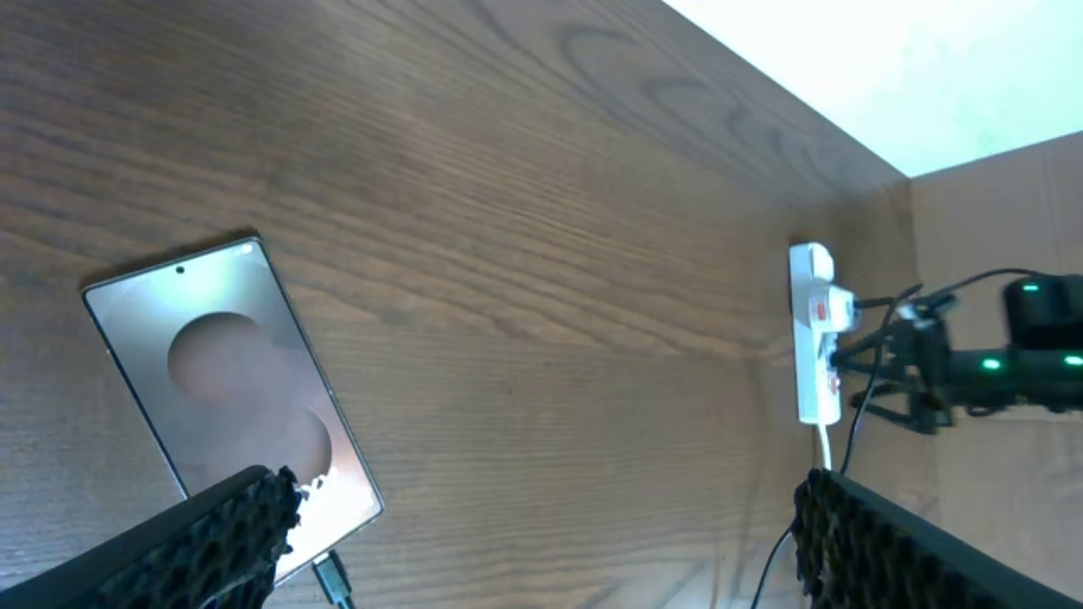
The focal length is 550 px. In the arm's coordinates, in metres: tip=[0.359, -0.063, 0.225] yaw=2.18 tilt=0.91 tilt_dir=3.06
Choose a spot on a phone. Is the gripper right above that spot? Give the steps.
Phone: at (200, 330)
Where the gripper would land: (248, 443)
Gap right in the picture ~ -0.026 m
Gap up in the picture ~ 0.052 m
Picture right, in the arm's axes = (cos(yaw), sin(yaw)) = (cos(2.18), sin(2.18)) = (-0.572, 0.820)
Picture up, in the arm's axes = (-sin(yaw), cos(yaw)) = (-0.820, -0.572)
Move = gap right * picture right + gap up * picture up = -0.026 * (-0.572, 0.820) + 0.052 * (-0.820, -0.572) = (-0.028, -0.051) m
New position = tip + move = (0.359, -0.063) + (-0.028, -0.051) = (0.331, -0.114) m
Length of the move = sqrt((-0.028)**2 + (-0.051)**2) = 0.058 m
Lined up (within 0.02 m)? 0.058 >= 0.02, so no
